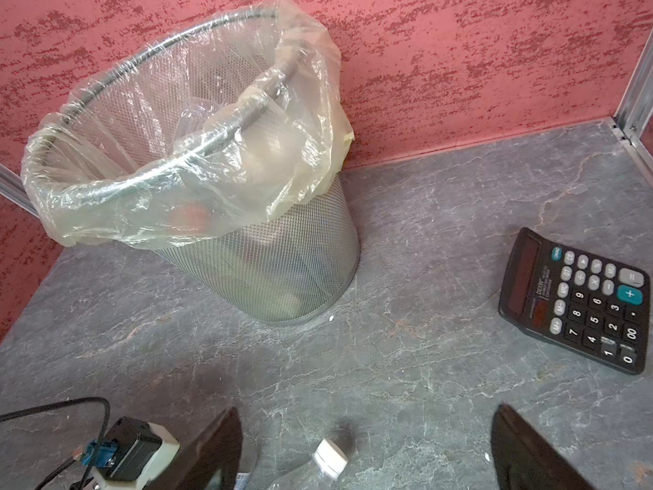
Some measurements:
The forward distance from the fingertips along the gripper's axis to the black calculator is 0.21 m.
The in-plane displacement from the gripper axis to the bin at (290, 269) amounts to 0.08 m to the left and 0.08 m down.
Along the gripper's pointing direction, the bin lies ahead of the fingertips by 0.23 m.
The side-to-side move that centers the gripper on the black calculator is 0.24 m to the right.
